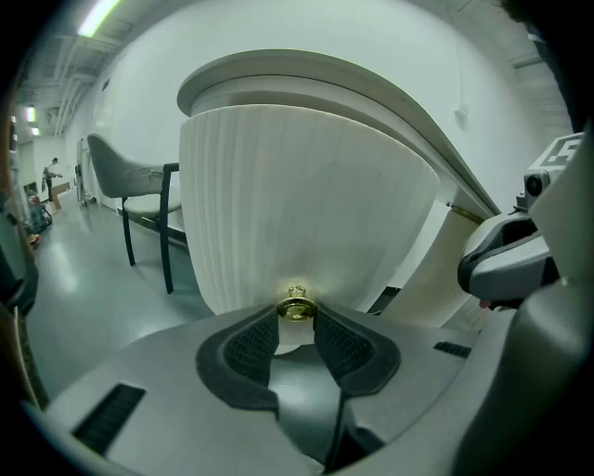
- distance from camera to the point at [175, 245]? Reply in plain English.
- The z-distance from the camera to the point at [175, 245] is 98.4 cm.
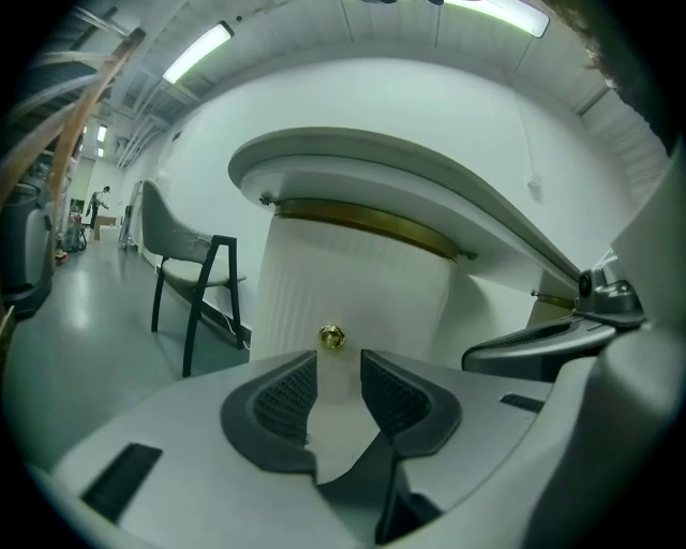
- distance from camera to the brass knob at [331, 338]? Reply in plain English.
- The z-distance from the camera to the brass knob at [331, 338] is 16.8 cm.
